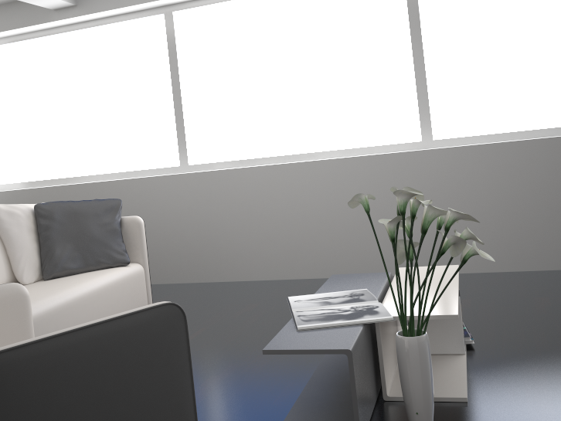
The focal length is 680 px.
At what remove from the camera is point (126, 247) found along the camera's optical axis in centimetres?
420

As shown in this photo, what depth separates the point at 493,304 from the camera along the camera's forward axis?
390cm

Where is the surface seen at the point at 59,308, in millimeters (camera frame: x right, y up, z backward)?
(-1063, -470, -3258)

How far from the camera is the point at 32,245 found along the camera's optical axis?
12.8 ft

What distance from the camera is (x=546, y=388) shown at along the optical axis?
2.63 m

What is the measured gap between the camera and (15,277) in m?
3.79

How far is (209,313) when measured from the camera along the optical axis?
433 centimetres

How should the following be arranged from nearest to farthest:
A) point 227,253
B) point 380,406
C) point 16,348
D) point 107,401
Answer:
1. point 16,348
2. point 107,401
3. point 380,406
4. point 227,253

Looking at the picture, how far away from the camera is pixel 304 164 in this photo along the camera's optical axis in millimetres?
5055

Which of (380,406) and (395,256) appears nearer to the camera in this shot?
(395,256)

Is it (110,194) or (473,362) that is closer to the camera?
(473,362)

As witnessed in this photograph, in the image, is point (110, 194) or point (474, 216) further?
point (110, 194)

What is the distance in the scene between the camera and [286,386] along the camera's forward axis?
2884 mm

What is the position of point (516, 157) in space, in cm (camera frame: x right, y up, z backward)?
(157, 36, -463)

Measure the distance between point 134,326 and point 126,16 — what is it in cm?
463

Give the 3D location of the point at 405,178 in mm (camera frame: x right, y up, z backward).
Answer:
(874, 227, -4855)

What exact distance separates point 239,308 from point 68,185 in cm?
216

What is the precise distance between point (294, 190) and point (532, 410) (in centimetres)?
288

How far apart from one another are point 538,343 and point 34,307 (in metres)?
2.27

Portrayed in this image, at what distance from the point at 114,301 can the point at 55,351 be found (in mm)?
2533

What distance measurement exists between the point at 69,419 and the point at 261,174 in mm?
3902

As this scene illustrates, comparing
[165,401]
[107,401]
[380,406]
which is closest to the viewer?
[107,401]

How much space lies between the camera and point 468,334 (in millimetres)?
3217
